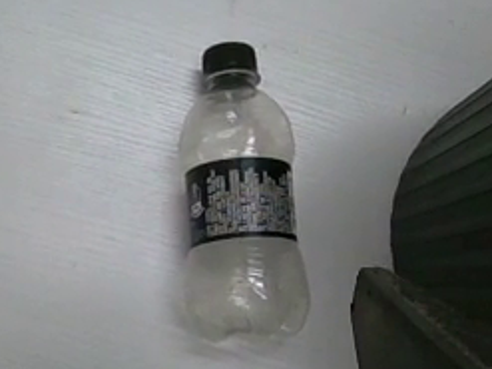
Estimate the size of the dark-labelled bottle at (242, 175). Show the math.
Actual size: about 15.6 cm
Endpoints: (238, 42), (247, 339)
Size in the image = sqrt((247 - 238)^2 + (339 - 42)^2) = 297 px
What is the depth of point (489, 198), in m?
0.311
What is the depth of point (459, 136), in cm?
36.5
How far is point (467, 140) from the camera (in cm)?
35.3
